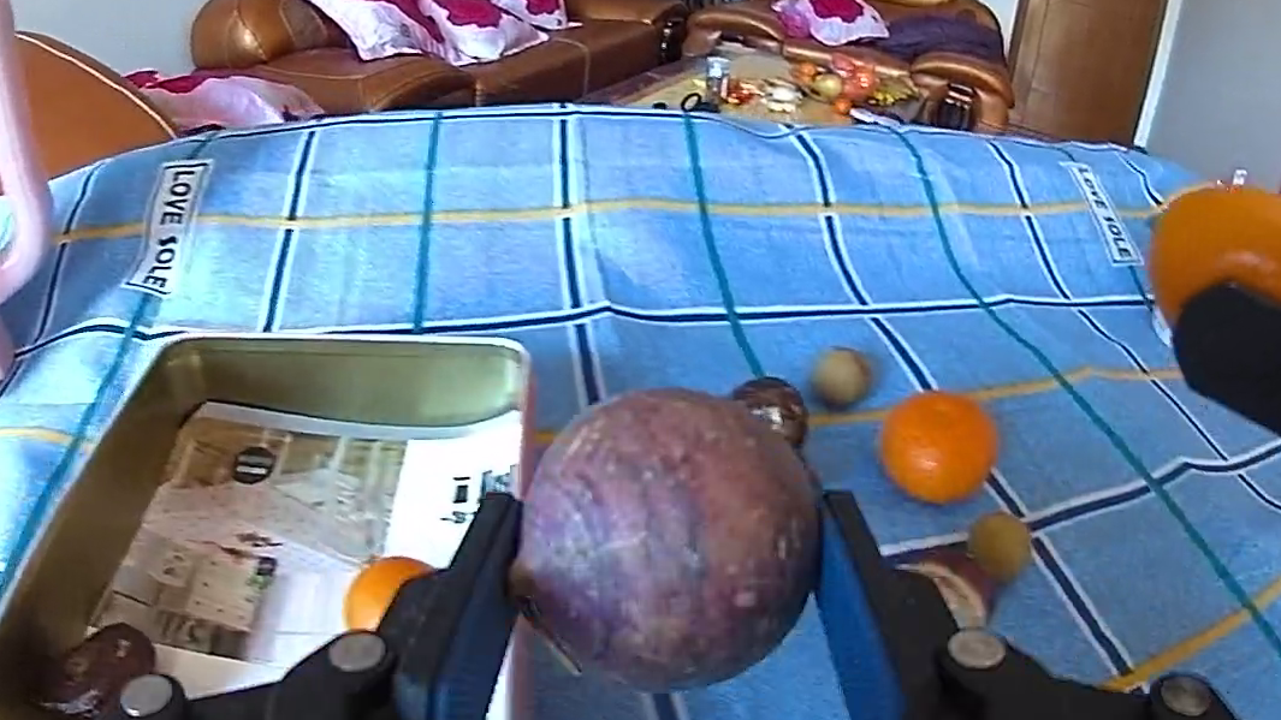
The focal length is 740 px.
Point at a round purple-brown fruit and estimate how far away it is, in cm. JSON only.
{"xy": [671, 542], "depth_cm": 9.7}
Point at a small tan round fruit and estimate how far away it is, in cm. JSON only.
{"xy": [842, 376], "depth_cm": 31.2}
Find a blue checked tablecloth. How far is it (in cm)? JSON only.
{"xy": [930, 248], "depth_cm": 43.8}
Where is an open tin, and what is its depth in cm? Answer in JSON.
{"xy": [88, 524], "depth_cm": 17.8}
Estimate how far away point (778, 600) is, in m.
0.10
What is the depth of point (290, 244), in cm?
36.1
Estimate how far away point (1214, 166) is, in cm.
288.6
